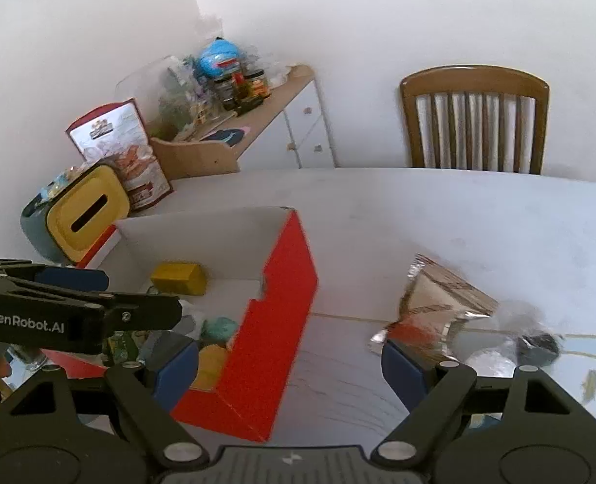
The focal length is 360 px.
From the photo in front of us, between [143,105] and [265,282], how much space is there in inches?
27.98

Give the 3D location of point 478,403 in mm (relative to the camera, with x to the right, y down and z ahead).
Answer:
(47, 41, 79)

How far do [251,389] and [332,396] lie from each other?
86mm

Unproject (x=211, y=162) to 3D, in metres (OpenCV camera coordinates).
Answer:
(-0.180, -0.166, 0.735)

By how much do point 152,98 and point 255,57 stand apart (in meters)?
0.402

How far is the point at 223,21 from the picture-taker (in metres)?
1.081

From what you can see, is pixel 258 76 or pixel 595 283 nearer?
pixel 595 283

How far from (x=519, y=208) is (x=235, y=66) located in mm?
917

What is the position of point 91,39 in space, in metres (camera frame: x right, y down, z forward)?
(-0.513, -0.520, 0.707)

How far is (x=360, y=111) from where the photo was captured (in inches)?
46.32

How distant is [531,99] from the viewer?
0.833m

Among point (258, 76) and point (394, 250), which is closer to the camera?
point (394, 250)

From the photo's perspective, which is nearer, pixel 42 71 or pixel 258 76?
pixel 42 71

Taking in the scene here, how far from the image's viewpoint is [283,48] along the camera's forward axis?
43.46 inches

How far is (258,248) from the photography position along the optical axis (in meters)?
0.416

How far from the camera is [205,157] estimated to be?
73.1 cm

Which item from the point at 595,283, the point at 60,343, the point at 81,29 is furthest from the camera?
the point at 81,29

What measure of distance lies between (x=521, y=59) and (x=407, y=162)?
21.89 inches

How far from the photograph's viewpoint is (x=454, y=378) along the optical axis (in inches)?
3.21

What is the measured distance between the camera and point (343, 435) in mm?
280

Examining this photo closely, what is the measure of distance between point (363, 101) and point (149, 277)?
930 millimetres

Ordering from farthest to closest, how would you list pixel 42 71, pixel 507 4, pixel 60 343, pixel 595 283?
pixel 507 4 > pixel 42 71 > pixel 595 283 > pixel 60 343

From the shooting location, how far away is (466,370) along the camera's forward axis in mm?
85
